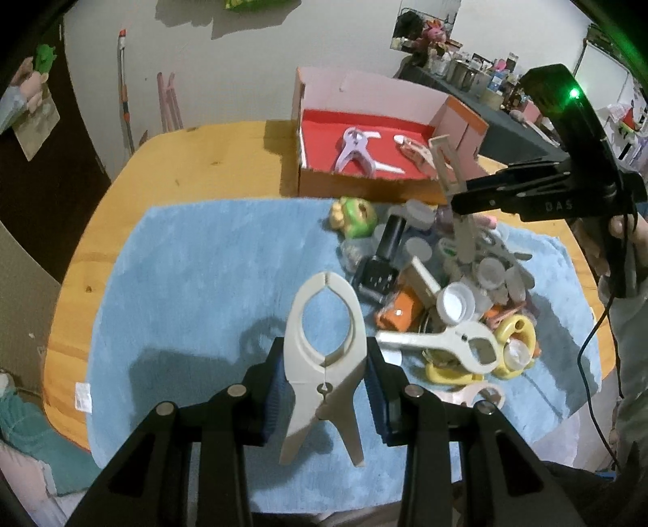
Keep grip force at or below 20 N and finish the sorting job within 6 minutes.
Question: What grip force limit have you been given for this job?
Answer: The grip force limit is 20 N.

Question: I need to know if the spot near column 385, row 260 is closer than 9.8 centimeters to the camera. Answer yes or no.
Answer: no

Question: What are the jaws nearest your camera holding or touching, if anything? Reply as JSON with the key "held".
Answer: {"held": "large white clamp"}

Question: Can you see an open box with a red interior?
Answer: Yes, there is an open box with a red interior.

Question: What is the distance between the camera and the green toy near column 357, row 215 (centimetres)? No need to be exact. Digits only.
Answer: 23

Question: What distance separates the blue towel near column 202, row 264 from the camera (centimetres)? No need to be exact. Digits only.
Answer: 22

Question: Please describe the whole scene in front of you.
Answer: A wooden table is covered with a blue cloth and holds a pile of assorted small objects, with an open cardboard box behind it. Black gripper jaws reach in from the bottom, and another black device with a green light comes in from the right. A pale wall and a cluttered dark surface are in the background.

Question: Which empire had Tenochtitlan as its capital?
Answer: The Aztec Empire

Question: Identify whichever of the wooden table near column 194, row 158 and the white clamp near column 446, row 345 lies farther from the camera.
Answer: wooden table

